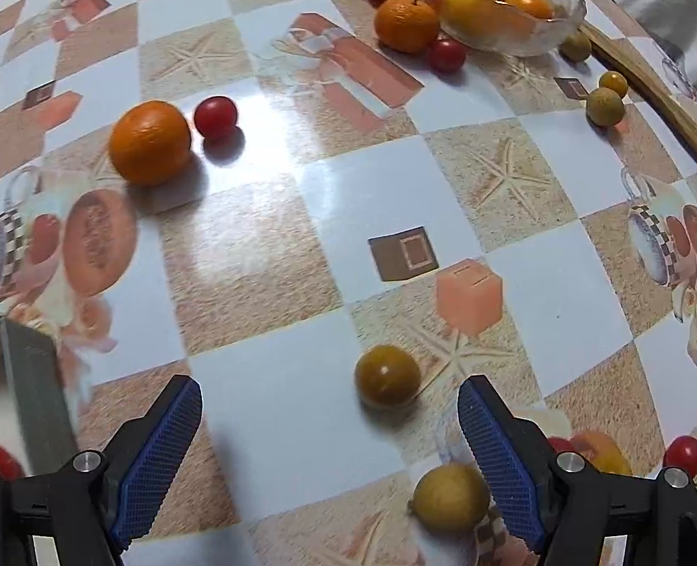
Along the camera's viewing axis, pixel (655, 308) is 6 in out.
Along the camera's viewing axis, pixel (37, 277) is 6 in out.
Along the camera's viewing axis, pixel (457, 313) is 6 in out.
